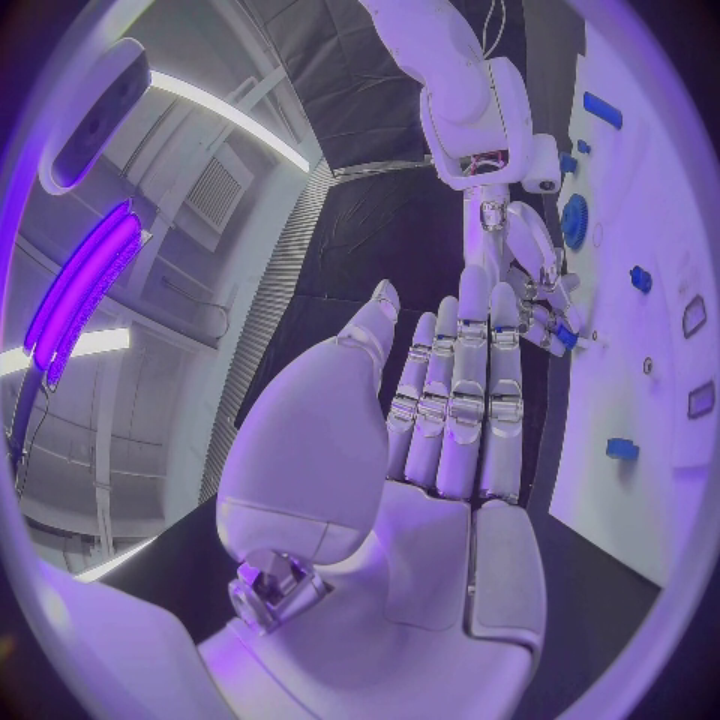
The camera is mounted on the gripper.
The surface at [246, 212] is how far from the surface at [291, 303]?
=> 1.51 m
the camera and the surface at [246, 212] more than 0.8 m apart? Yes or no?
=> yes
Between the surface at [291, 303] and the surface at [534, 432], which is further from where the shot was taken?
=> the surface at [291, 303]
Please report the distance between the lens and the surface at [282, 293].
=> 1.23 m
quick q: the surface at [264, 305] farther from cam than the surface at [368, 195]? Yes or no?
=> yes
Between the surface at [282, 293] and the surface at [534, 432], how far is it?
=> 1.42 m
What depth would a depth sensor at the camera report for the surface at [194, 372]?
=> 1.45 m
